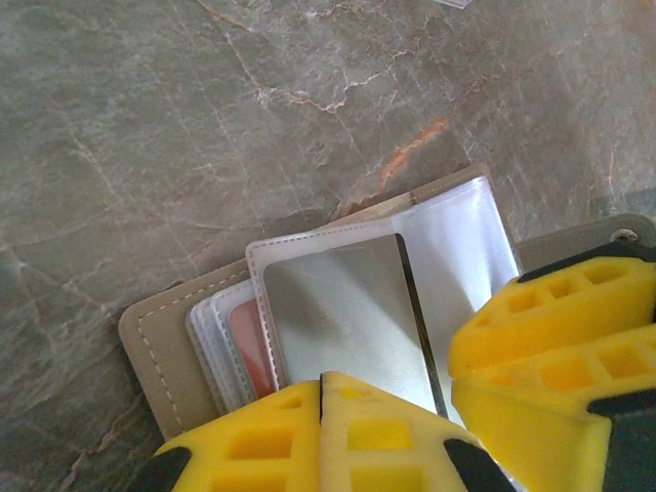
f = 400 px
Comparing the pale grey card at column 338, row 318 and point column 43, row 75, the more distant object is the pale grey card at column 338, row 318.
From the look of it, the red card at column 249, row 343 is 0.099 metres from the camera.
The image puts point column 415, row 360 at a depth of 0.133 metres.
The estimated distance from the red card at column 249, row 343 to point column 43, row 75 is 0.073 metres.
Comparing point column 240, row 283 and point column 544, row 288, the more distant object is point column 544, row 288.
From the viewpoint of this photo, point column 540, row 325 is 0.116 metres away.
Between point column 521, row 19 and point column 306, row 49, the more distant from the lens is point column 521, row 19.
